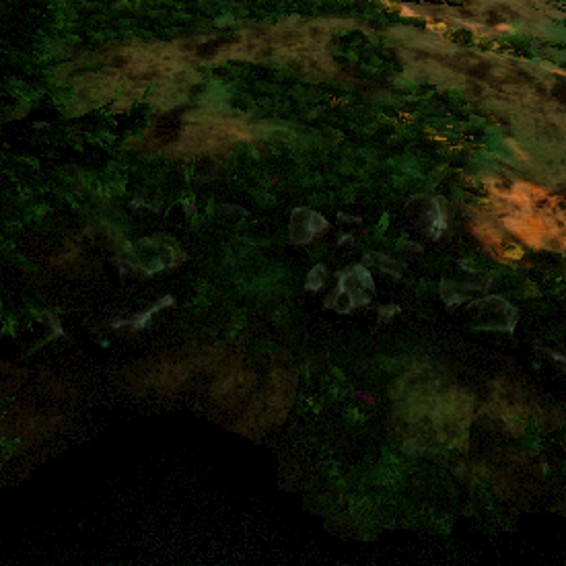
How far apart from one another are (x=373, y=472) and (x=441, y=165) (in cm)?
351

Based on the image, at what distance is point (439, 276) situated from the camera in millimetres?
4853

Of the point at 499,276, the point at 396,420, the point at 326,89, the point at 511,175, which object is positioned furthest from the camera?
the point at 326,89

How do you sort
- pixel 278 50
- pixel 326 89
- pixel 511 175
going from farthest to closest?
1. pixel 278 50
2. pixel 326 89
3. pixel 511 175

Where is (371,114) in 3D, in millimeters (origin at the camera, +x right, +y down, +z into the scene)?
(871, -1683, 6870)

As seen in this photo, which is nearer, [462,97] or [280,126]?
[280,126]

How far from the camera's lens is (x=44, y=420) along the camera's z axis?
3.57 meters

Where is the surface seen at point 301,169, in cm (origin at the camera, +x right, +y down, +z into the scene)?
(14, -96, 579)

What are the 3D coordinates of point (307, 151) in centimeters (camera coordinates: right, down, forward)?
(21, -120, 622)

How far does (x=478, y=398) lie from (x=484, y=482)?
20.8 inches

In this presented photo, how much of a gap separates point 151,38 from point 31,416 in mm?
5953

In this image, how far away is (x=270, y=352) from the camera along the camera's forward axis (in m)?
4.17

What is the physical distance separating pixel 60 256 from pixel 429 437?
105 inches

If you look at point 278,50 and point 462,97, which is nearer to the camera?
point 462,97

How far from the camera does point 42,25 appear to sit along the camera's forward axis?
2.26 meters

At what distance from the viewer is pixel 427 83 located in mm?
7921

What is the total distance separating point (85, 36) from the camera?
7.65 metres

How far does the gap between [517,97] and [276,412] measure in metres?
5.66

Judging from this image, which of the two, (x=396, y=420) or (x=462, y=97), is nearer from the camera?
(x=396, y=420)

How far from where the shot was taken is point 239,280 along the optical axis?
4624mm

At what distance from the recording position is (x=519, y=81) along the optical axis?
8.43 meters

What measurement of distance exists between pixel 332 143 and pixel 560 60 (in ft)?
16.3

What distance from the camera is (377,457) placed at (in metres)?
3.76
